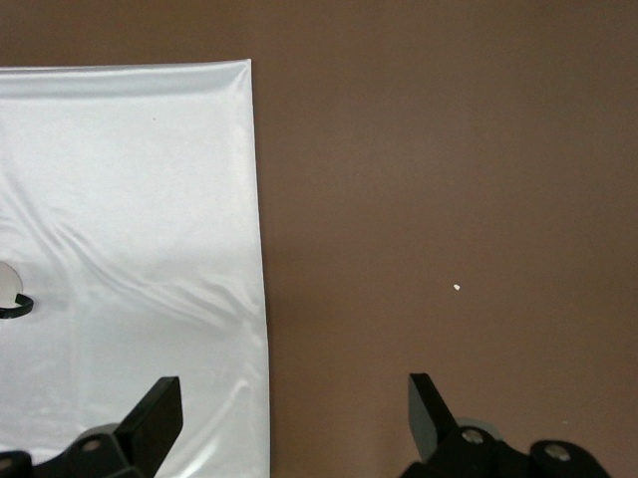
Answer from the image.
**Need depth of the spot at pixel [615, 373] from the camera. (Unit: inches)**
24.3

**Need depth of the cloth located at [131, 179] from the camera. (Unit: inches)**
22.8

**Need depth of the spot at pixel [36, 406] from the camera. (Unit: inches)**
24.2

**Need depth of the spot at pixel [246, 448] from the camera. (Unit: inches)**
24.5

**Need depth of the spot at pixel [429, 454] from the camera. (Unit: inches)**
4.8

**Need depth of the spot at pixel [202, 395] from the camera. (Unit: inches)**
24.2

